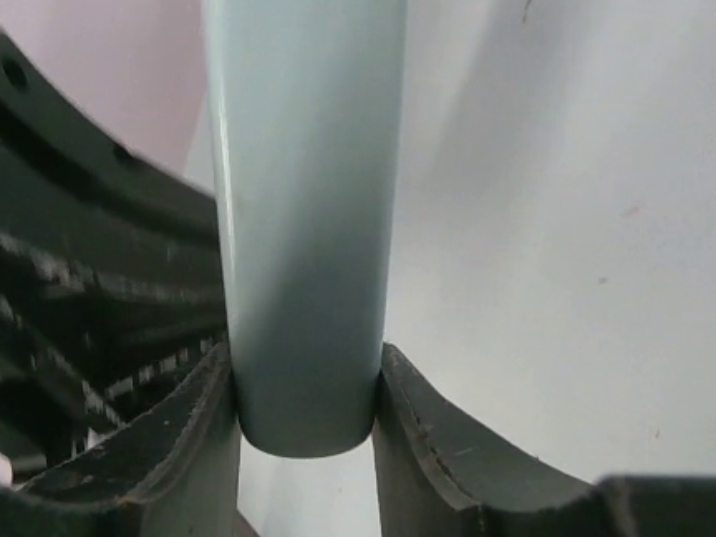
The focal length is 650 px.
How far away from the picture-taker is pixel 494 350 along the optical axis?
271mm

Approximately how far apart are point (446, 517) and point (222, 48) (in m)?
0.07

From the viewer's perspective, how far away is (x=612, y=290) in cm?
23.8

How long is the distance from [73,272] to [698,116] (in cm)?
20.2

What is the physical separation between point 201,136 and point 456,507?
46.4 centimetres

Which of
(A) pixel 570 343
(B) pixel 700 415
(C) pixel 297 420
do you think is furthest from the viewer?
(A) pixel 570 343

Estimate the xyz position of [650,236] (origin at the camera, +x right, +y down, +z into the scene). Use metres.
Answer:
(0.101, -0.011, 0.231)

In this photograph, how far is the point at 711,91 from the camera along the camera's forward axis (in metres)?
0.22

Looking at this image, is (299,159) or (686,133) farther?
(686,133)

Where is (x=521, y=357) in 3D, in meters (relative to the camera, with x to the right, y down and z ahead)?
(0.065, 0.035, 0.262)

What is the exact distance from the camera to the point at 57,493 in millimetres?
66

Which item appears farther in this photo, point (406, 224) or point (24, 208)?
point (406, 224)

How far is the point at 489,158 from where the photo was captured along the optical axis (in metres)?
0.28

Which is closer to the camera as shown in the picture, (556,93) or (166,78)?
(556,93)

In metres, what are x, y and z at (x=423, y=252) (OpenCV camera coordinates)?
(0.030, -0.007, 0.305)

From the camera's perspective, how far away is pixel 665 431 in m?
0.22

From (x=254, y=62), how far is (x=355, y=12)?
1.6cm

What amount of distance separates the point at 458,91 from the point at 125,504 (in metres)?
0.27

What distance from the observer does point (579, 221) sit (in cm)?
25.1

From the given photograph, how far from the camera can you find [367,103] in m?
0.10

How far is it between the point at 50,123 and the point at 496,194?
0.18 meters

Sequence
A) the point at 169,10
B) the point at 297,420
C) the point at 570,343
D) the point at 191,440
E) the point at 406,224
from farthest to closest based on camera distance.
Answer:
the point at 169,10 → the point at 406,224 → the point at 570,343 → the point at 297,420 → the point at 191,440

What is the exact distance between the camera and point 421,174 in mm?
309
